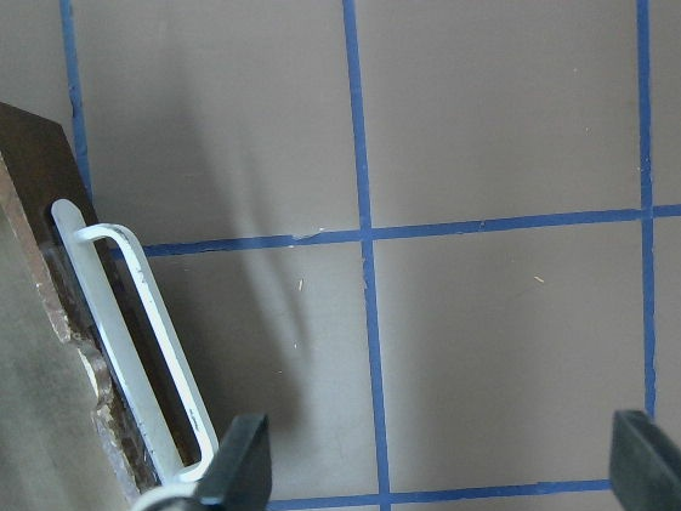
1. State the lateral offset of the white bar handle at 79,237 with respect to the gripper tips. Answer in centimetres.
20 left
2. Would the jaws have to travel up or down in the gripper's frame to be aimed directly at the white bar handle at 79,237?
up
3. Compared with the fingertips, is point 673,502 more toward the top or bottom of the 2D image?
bottom
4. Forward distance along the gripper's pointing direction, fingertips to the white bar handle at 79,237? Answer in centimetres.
18
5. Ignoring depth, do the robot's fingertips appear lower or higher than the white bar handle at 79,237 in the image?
lower
